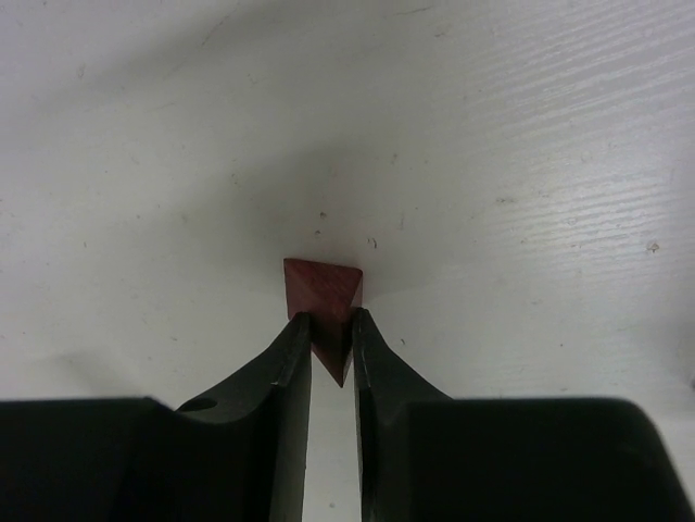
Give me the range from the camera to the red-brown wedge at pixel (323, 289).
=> ~14.2cm
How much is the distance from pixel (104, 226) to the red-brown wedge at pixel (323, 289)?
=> ~8.9cm
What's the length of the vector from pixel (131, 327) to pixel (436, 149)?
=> ~15.0cm
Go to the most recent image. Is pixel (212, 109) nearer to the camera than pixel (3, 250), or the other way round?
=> Pixel (212, 109)
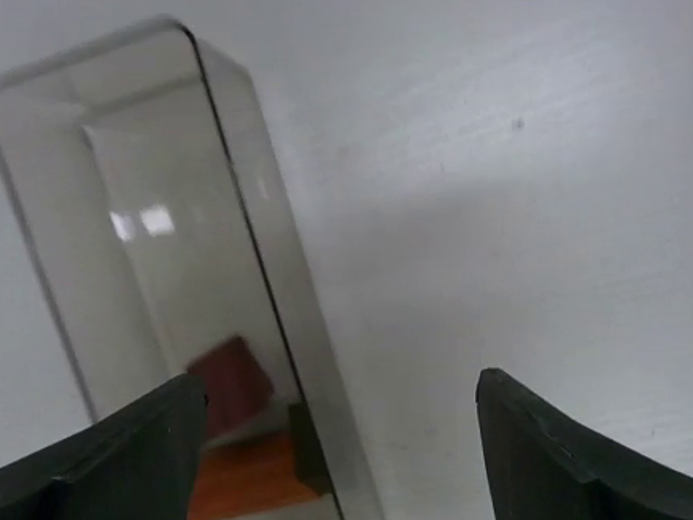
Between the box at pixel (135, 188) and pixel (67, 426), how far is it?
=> ~11.3cm
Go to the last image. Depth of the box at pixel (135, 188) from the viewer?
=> ~25.9cm
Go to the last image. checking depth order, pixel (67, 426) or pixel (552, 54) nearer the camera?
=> Pixel (552, 54)
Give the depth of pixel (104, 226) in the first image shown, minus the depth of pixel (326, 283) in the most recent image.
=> -9.5cm
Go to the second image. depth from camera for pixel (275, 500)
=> ~24.3cm
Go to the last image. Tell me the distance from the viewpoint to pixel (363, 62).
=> ~24.2cm
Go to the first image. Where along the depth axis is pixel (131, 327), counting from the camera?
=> ~18.8cm
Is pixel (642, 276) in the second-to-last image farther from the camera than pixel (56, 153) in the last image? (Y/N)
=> N
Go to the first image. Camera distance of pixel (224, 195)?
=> ~14.4cm
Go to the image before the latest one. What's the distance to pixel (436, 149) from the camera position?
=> ~12.4cm
